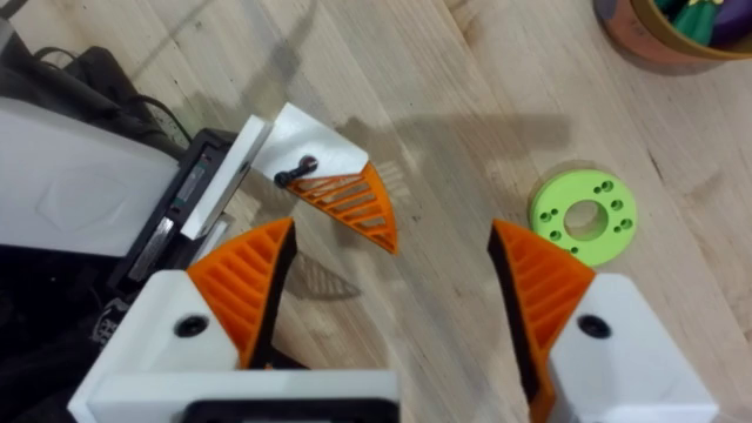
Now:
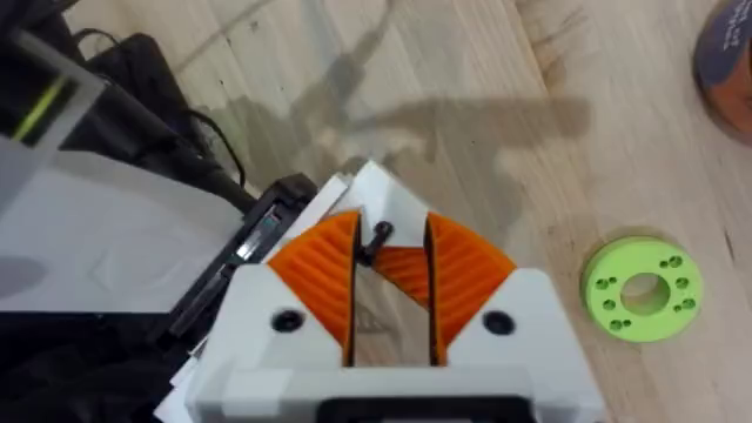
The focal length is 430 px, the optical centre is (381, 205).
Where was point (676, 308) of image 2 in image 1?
[615, 229]
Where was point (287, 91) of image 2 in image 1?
[236, 82]
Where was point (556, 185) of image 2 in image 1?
[491, 132]
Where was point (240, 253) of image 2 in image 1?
[180, 196]
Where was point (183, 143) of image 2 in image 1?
[127, 114]
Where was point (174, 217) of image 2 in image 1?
[114, 157]
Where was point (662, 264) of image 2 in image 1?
[596, 190]
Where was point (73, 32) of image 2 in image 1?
[32, 50]
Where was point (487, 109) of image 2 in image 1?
[418, 72]
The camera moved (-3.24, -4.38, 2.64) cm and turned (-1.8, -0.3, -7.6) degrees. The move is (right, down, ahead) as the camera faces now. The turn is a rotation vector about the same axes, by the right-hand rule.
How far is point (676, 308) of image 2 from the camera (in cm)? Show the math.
Same point in image 1: (615, 229)
Lens distortion: small
Without the rotation = (615, 229) rotated by (1.8, 0.3, 7.6) degrees = (613, 246)
Disparity in x = 613 − 676 = -63 px
Pixels from centre = 613 − 381 = 232 px
Depth = (focal length × move right − pixels from centre × move ahead) / disparity = (430 × (-3.24) − 232 × 2.64) / (-63) = (-1393.2 − 612.48) / (-63) = -2005.68 / (-63) = 31.8 cm
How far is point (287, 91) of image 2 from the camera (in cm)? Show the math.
Same point in image 1: (236, 82)
Lens distortion: small
Without the rotation = (236, 82) rotated by (1.8, 0.3, 7.6) degrees = (256, 49)
Disparity in y = 49 − 91 = -42 px
Pixels from centre = 49 − 205 = -156 px
Depth = (focal length × move down − pixels from centre × move ahead) / disparity = (430 × (-4.38) − (-156) × 2.64) / (-42) = (-1883.4 − (-411.84)) / (-42) = -1471.56 / (-42) = 35.0 cm
